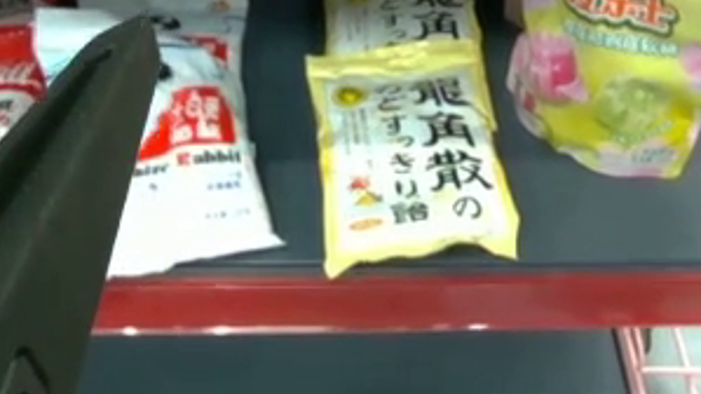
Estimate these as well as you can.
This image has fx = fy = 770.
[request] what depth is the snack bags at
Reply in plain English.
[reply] The camera sees the snack bags at a depth of 54.3 centimeters.
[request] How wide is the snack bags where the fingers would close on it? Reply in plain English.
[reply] The breadth of the snack bags is about 11.7 centimeters.
